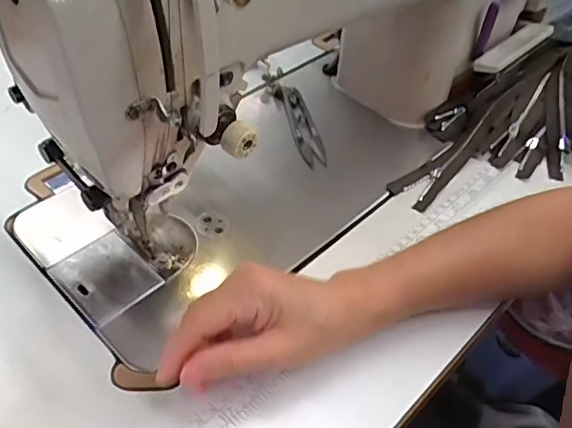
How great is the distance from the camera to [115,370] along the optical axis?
0.348m

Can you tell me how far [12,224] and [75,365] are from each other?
137 millimetres

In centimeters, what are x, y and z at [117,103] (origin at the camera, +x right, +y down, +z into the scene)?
(-8.1, -5.3, 26.8)

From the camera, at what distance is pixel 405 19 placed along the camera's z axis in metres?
0.373

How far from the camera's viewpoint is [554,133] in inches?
21.05

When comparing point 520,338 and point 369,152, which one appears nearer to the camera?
point 369,152

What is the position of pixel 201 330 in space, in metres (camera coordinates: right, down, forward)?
(-0.047, 0.065, 0.310)

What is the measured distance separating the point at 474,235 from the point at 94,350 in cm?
26.3

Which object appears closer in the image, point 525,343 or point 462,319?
point 462,319

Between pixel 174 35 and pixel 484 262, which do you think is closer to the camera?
pixel 174 35

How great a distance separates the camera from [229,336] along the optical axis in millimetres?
324

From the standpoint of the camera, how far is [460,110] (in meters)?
0.540

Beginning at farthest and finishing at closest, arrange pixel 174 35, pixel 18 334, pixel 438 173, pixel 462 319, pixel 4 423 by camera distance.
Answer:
1. pixel 438 173
2. pixel 462 319
3. pixel 18 334
4. pixel 4 423
5. pixel 174 35

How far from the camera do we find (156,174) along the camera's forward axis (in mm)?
338

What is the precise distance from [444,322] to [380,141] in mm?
201

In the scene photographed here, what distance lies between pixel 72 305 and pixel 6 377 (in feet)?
0.196

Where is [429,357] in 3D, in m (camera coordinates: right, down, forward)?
(0.098, 0.098, 0.380)

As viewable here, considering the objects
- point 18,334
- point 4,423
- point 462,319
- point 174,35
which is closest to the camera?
point 174,35

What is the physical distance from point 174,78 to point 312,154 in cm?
22.4

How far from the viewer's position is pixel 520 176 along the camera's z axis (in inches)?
19.83

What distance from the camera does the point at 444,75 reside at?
21.35 inches

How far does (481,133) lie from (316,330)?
0.289 metres

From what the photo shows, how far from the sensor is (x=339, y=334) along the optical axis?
0.338 metres
